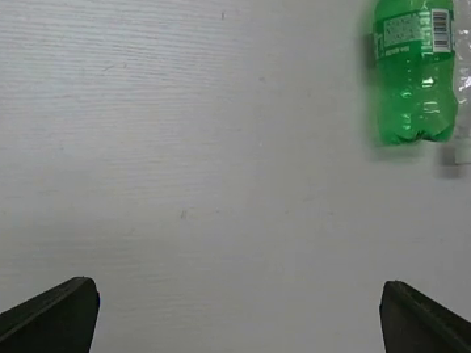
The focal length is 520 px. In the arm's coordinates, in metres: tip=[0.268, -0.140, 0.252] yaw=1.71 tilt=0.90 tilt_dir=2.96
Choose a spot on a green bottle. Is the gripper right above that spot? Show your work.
Green bottle: at (413, 12)
Spot straight below the gripper: (124, 240)
Error right in the picture: about 0.202 m
Error up in the picture: about 0.169 m
Picture right, in the arm's axes = (cos(yaw), sin(yaw)) = (cos(1.71), sin(1.71)) = (-0.139, 0.990)
Picture up, in the arm's axes = (-sin(yaw), cos(yaw)) = (-0.990, -0.139)
Move = error right * picture right + error up * picture up = 0.202 * (-0.139, 0.990) + 0.169 * (-0.990, -0.139) = (-0.195, 0.176) m
New position = tip + move = (0.268, -0.140) + (-0.195, 0.176) = (0.073, 0.036) m
Distance to move = sqrt((-0.195)^2 + 0.176^2) = 0.263 m
Lined up (within 0.02 m)? 0.263 >= 0.02, so no
